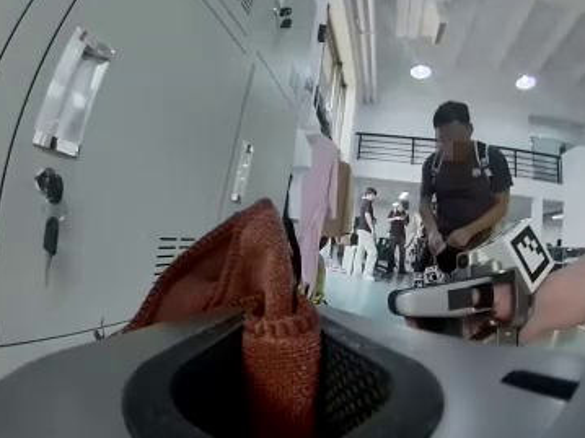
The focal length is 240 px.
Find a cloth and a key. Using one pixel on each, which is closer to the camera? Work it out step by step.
Cloth: at (320, 189), depth ≈ 142.9 cm
Key: at (51, 230), depth ≈ 14.5 cm
Depths: 14.5 < 142.9
Closer to the camera: key
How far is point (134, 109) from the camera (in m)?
0.23
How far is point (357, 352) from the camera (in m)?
0.07
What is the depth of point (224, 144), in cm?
37.5
